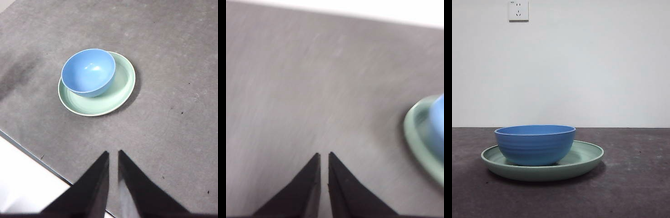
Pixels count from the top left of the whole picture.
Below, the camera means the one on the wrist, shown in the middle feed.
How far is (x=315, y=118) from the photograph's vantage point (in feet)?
1.00

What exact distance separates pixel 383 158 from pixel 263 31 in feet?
1.31

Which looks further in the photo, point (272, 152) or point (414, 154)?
point (414, 154)

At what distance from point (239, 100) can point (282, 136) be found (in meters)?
0.10

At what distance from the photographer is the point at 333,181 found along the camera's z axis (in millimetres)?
96

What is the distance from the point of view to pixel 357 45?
1.719ft

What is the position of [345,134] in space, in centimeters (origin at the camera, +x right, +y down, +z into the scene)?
(1.5, 3.6, 29.5)

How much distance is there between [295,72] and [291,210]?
33.8 centimetres

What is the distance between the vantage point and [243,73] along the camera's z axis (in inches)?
13.83

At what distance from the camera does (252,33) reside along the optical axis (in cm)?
46.5

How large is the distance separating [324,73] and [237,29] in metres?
0.24

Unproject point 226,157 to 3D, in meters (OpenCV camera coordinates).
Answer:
(-0.124, 0.056, 0.232)

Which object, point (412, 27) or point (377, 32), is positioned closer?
point (377, 32)

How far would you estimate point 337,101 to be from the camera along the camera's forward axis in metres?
0.34

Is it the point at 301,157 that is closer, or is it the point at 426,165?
the point at 301,157

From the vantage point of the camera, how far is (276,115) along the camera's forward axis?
0.29m

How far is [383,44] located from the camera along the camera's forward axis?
1.830ft
